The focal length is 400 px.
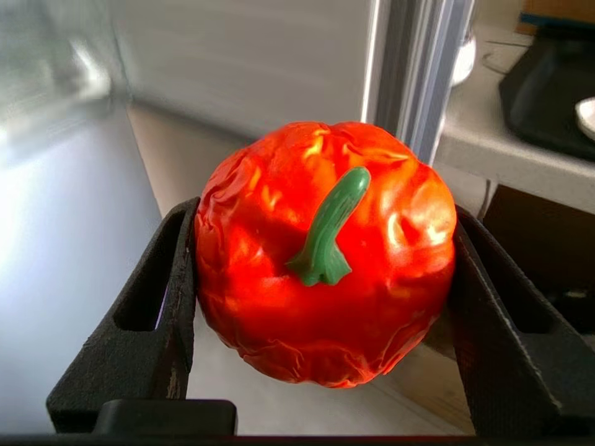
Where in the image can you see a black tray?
[545,117]

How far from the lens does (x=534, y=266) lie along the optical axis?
128.9 centimetres

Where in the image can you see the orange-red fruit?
(321,254)

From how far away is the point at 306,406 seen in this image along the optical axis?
1.026 meters

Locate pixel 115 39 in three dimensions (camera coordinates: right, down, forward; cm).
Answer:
(-23.9, -24.2, 51.8)

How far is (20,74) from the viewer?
58.7 centimetres

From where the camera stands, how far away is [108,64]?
554 mm

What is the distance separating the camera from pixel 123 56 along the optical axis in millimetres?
527

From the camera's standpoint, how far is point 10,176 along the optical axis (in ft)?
2.058

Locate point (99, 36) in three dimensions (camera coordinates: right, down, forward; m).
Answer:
(-0.267, -0.252, 0.531)

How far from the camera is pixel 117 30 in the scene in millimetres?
504

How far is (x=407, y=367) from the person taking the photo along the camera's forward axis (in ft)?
2.992
